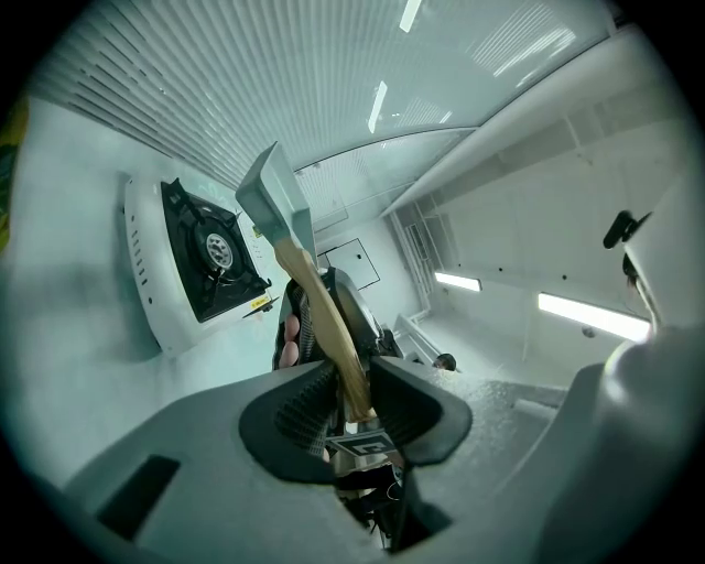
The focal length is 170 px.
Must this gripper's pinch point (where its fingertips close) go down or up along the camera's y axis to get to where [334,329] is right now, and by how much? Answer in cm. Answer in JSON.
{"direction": "up", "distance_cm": 2.5}

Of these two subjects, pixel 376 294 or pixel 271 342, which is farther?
pixel 376 294

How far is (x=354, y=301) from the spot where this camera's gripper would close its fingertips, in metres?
0.044

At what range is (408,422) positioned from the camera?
0.068 meters

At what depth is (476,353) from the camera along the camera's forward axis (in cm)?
252.8

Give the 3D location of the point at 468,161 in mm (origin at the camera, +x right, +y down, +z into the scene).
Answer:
(1377, -1424, 1509)

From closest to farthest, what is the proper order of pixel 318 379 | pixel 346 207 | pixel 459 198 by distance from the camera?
pixel 318 379, pixel 346 207, pixel 459 198

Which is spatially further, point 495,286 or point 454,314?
point 454,314

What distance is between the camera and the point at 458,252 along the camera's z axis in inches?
112.12

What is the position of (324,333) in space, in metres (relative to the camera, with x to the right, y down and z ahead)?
(-0.017, 0.031, 0.093)

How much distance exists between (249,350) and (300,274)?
1.159 ft

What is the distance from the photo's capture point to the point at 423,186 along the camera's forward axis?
2126mm

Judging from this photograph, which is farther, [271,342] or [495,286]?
[495,286]

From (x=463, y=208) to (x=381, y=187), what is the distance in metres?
1.651

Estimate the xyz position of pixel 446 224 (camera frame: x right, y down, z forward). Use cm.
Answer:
(175.7, -105.8, 282.7)

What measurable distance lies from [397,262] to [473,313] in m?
2.000

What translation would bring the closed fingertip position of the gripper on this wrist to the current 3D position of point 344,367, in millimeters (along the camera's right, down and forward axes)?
(-13, -3, -20)

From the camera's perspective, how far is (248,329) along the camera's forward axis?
36.4 cm

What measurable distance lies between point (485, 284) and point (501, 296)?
364 millimetres

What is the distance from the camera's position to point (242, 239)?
1.151 ft

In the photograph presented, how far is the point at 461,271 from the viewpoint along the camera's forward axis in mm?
2978

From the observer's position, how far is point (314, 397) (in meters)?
0.081

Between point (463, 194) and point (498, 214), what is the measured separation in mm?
661

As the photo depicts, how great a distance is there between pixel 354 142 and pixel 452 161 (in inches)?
53.43

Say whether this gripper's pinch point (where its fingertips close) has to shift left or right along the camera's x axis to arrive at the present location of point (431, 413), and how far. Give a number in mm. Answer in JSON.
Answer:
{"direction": "right", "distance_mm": 25}

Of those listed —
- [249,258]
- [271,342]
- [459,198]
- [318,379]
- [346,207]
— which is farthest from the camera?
[459,198]

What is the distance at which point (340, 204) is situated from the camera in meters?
1.596
